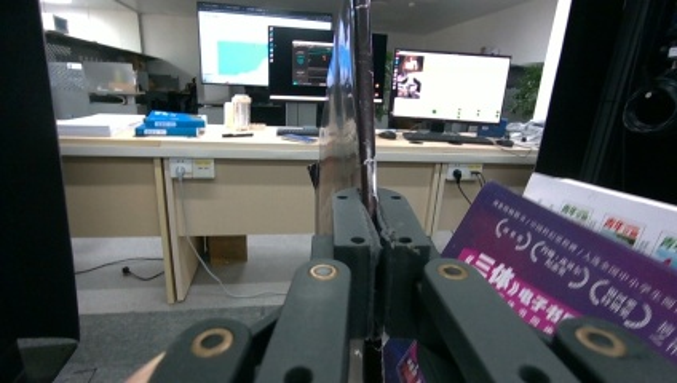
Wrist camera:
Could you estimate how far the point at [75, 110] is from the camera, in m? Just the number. 4.19
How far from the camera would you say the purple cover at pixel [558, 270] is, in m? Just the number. 0.21
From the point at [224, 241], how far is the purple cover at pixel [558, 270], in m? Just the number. 1.85
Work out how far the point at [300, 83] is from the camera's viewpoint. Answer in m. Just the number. 1.78
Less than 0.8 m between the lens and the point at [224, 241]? No.
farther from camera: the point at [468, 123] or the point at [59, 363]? point at [468, 123]
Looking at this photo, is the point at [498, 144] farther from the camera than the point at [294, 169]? Yes.
